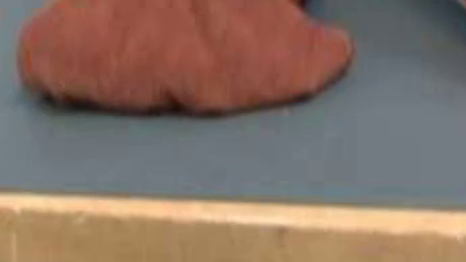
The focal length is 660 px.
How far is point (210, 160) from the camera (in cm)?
26.4
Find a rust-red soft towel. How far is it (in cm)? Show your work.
Pixel: (188, 24)
Edge pixels: (24, 30), (306, 13)
Size in pixels = √((306 − 24)² + (30 − 13)²) = 283 px
True size ≈ 13.2 cm
Depth = focal length × true size ÷ size in pixels = 660 × 13.2 ÷ 283 = 30.8 cm
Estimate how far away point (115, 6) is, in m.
0.312
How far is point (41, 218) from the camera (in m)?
0.245
